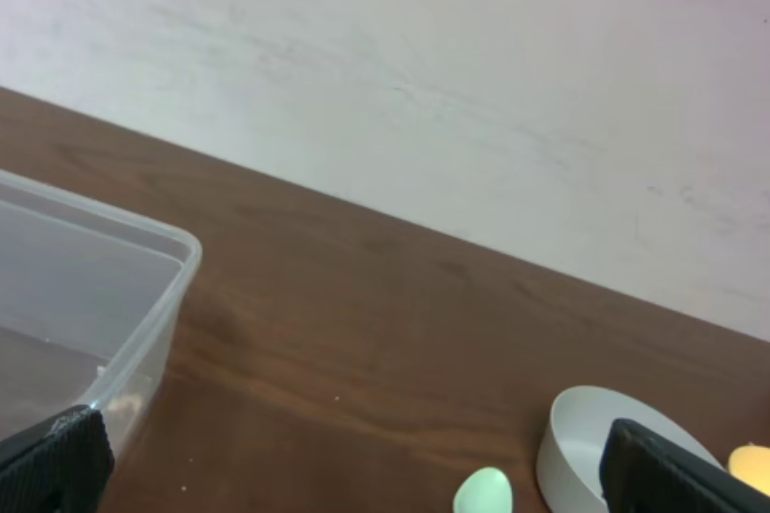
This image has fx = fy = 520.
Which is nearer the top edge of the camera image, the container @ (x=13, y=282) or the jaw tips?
The container @ (x=13, y=282) is closer to the top edge than the jaw tips.
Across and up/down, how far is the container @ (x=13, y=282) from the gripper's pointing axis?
It's 0.191 m left and 0.058 m down.
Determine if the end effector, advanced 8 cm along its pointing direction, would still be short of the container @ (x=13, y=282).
Yes
